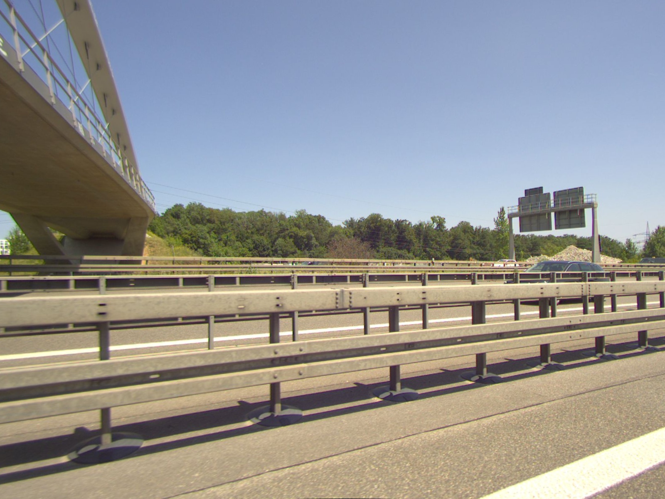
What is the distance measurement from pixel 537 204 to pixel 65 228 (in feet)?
194

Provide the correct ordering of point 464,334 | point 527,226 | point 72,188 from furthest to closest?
point 527,226
point 72,188
point 464,334

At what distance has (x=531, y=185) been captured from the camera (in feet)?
182

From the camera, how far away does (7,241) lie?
51.8 meters

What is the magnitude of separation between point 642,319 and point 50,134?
17.9 meters

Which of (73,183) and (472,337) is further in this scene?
(73,183)

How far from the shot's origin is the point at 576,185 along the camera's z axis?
49.1 m

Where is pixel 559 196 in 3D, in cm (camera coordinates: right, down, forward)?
(2914, -652, 5142)

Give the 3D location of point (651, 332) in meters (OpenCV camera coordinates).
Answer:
(6.48, 1.62, 8.02)

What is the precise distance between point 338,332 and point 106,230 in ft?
192

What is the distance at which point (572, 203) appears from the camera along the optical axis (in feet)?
160

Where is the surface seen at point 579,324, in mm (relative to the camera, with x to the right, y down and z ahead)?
(3377, 988, 5444)

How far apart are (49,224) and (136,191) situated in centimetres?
2311

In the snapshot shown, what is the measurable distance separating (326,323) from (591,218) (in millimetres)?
48745

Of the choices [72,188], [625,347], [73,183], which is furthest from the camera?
[72,188]

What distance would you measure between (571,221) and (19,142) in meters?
53.8

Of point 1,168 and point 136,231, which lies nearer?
point 1,168

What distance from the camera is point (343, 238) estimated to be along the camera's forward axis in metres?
30.7

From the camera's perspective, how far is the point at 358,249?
101 ft

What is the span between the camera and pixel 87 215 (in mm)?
42249

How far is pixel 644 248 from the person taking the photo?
243ft

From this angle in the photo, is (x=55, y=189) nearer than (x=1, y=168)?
No

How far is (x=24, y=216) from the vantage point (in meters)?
37.2
